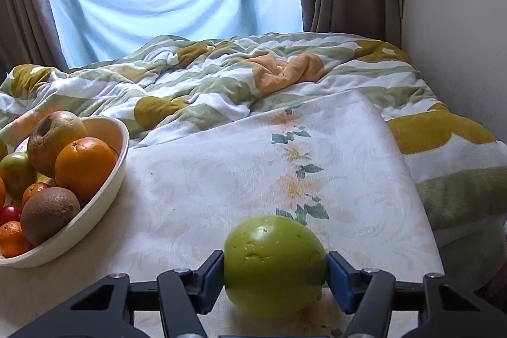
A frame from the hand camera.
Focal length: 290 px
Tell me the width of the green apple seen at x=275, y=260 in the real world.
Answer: about 1.8 inches
